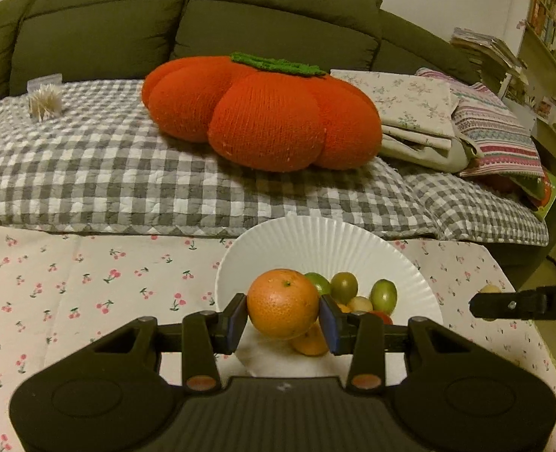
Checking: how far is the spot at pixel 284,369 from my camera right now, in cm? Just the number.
18.5

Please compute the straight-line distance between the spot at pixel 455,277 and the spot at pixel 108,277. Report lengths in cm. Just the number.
43.5

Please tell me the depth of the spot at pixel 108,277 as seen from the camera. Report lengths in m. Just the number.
0.236

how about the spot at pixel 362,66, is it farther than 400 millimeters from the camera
Yes

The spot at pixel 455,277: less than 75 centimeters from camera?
Yes

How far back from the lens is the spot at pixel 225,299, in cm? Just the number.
20.7

